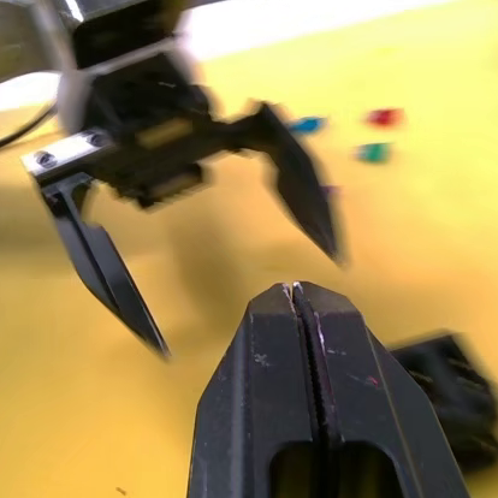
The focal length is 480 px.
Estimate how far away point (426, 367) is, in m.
0.169
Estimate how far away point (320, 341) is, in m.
0.071
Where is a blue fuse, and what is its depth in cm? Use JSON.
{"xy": [307, 124], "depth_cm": 34.4}
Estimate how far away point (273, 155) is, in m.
0.206
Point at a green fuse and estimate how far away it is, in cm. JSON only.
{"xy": [374, 152], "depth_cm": 31.0}
